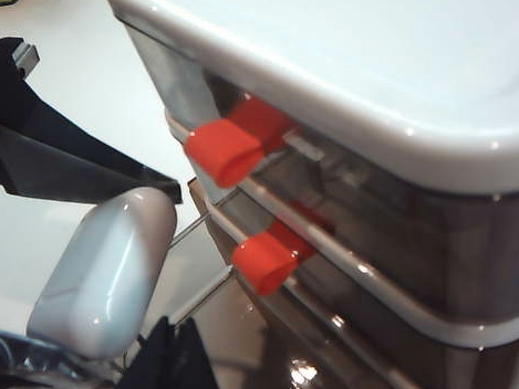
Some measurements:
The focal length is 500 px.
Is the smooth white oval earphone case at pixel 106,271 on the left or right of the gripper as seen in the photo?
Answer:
Left.
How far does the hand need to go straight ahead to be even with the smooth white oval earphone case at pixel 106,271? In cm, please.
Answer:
Approximately 4.6 cm.
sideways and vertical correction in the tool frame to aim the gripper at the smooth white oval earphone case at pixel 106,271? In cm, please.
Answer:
Left by 2.7 cm, then down by 3.0 cm.
